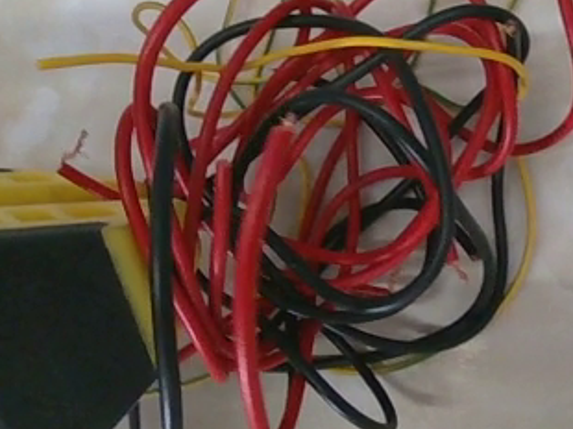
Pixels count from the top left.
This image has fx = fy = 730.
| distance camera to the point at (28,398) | 14 centimeters. |
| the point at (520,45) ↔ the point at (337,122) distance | 6 centimeters. |
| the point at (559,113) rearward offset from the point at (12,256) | 5 centimeters. |
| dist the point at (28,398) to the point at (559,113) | 14 centimeters. |
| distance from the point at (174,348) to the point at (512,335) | 9 centimeters. |
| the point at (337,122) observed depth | 21 centimeters. |
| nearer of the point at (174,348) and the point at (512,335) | The point at (174,348). |
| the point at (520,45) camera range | 18 centimeters. |
